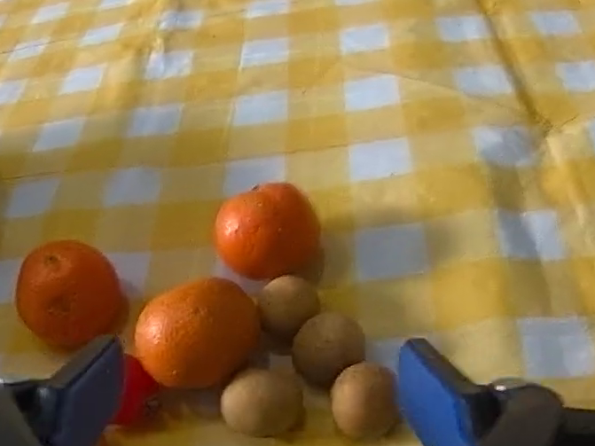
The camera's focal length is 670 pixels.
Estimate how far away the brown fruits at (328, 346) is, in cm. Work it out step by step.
True span ≈ 2.9 cm
Opposite edges: (296, 372), (357, 324)
Span in the image = √((357 - 296)² + (372 - 324)²) = 78 px
Depth = focal length · true span / span in the image = 670 · 2.9 / 78 = 24.9 cm
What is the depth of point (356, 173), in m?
0.321
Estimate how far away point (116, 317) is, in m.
0.278
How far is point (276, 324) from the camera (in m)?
0.252
